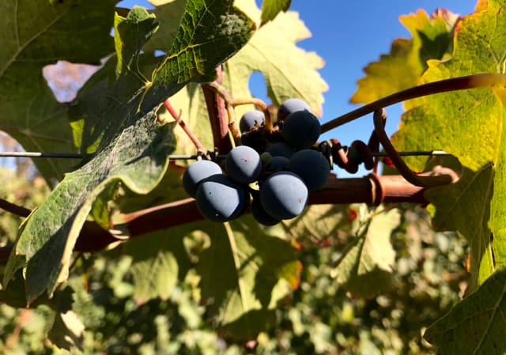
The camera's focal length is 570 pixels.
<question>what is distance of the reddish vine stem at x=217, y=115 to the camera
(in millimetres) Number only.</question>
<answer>163</answer>
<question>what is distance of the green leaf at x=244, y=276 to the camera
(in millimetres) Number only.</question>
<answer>241</answer>
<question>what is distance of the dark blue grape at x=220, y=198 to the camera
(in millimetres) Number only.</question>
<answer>137</answer>
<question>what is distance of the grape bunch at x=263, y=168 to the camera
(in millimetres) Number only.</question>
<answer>148</answer>
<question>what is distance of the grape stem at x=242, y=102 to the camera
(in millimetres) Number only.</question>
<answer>148</answer>
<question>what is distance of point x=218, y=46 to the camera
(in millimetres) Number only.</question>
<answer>128</answer>
